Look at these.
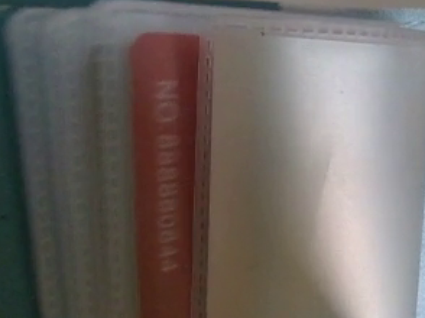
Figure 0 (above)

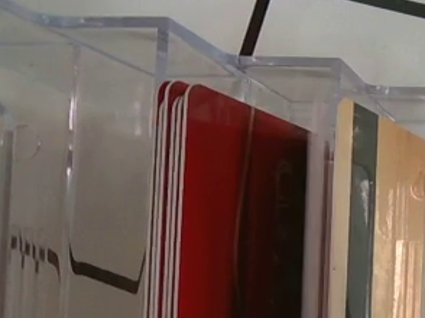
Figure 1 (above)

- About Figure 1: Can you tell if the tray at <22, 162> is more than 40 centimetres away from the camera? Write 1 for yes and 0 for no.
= 0
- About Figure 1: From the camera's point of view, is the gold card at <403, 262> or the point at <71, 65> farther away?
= point at <71, 65>
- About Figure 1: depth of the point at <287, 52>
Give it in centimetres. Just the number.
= 16.6
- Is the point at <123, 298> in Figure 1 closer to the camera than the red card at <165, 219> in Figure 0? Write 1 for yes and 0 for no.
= 0
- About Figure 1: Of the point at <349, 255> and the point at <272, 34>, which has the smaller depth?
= point at <349, 255>
